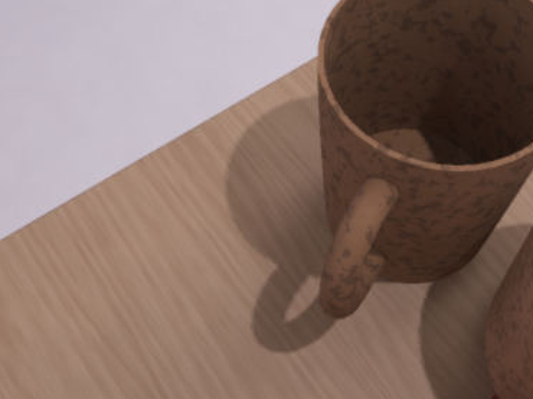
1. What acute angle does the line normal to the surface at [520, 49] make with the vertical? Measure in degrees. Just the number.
87
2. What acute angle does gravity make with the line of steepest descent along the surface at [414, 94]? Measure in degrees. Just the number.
4
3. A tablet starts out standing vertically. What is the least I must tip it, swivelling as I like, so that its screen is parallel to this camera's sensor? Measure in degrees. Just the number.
63
